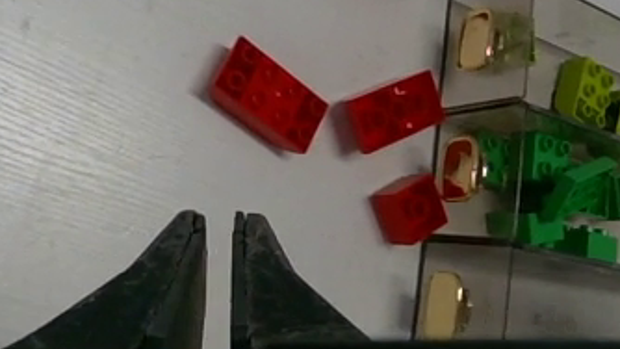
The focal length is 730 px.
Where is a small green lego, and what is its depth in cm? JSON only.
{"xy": [583, 82], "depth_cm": 50.4}
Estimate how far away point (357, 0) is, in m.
0.434
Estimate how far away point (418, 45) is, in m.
0.456
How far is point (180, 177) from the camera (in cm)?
36.8
